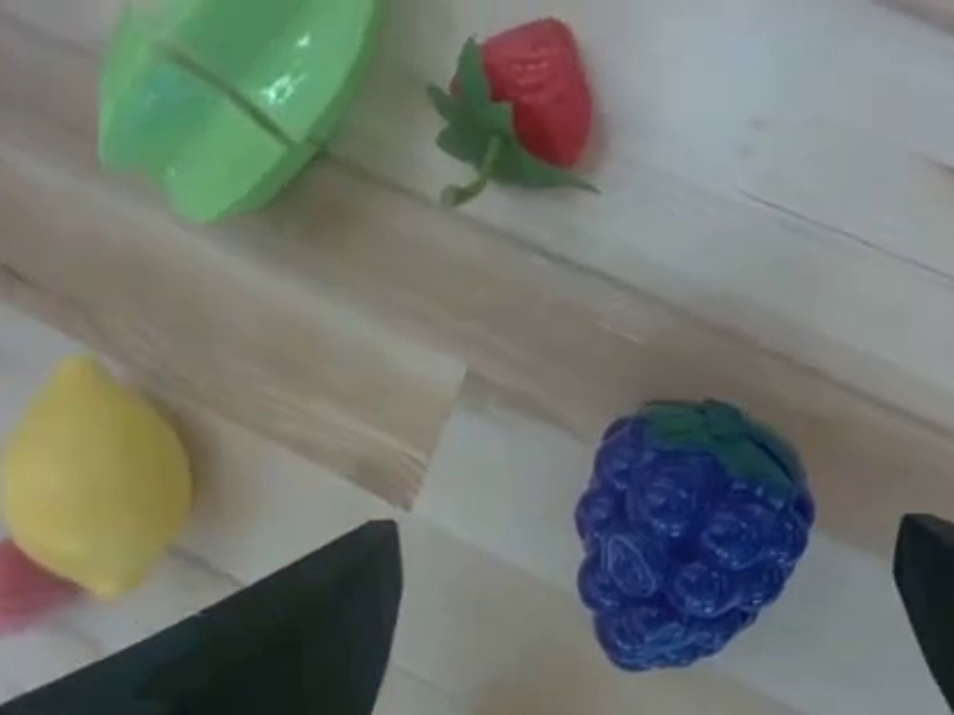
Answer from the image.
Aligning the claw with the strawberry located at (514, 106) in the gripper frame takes 2.4 centimetres to the left and 6.1 centimetres up.
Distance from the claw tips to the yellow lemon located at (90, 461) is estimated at 14.9 centimetres.
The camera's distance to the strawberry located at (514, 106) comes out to 15.2 centimetres.
